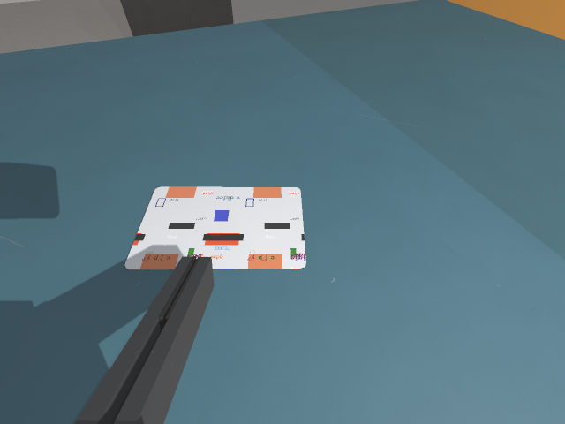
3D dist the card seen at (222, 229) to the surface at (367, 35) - 0.325 m
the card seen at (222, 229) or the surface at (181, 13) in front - the card seen at (222, 229)
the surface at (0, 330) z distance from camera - 0.110 m
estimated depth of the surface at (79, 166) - 0.173 m
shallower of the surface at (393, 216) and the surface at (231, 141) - the surface at (393, 216)
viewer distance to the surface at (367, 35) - 0.333 m
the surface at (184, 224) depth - 0.144 m
